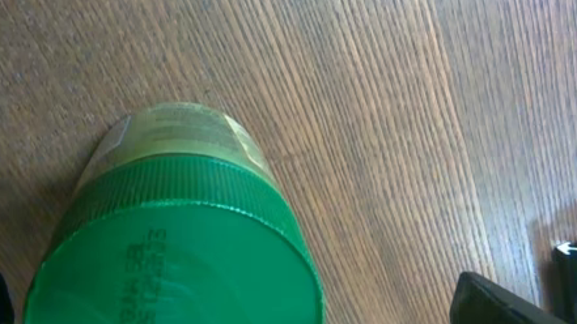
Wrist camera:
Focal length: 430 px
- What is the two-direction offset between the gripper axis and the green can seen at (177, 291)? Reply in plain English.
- Move the gripper 0.012m left and 0.005m up.
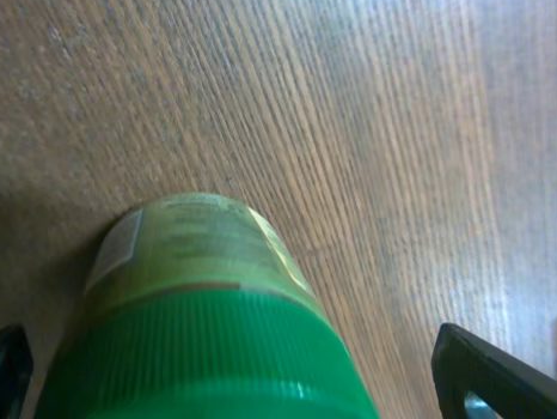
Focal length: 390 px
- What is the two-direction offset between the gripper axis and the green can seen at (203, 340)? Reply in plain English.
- Move the gripper 0.004m left and 0.028m up.
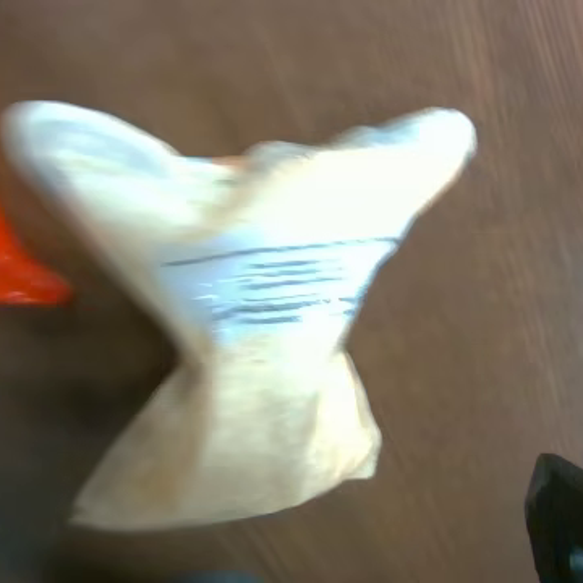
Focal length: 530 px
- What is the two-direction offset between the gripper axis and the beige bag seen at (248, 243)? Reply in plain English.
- Move the gripper 0.003m left and 0.023m up.
